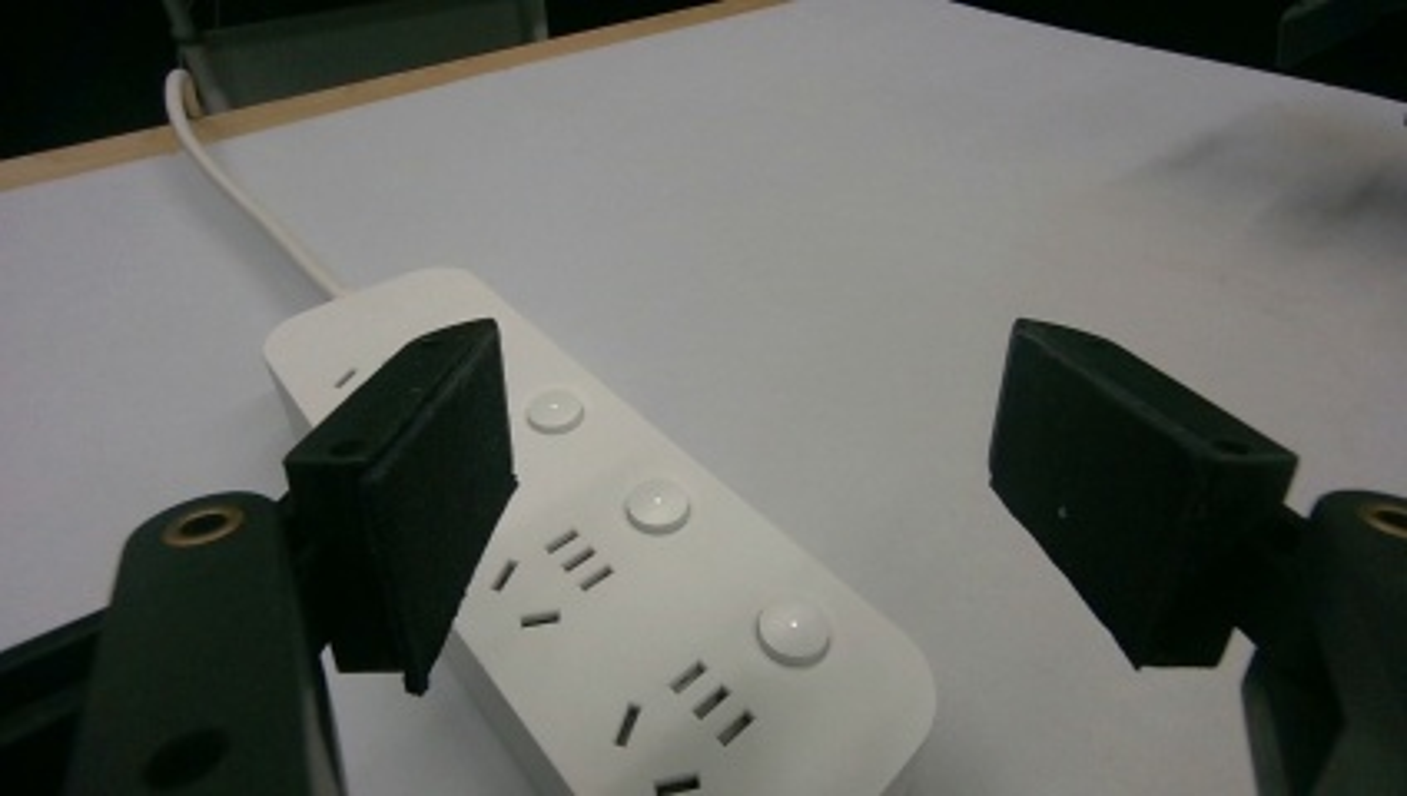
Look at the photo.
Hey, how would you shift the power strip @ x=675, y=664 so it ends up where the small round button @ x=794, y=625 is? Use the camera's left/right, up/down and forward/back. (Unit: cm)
right by 2.4 cm, up by 0.5 cm, forward by 0.7 cm
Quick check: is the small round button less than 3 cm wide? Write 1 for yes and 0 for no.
1
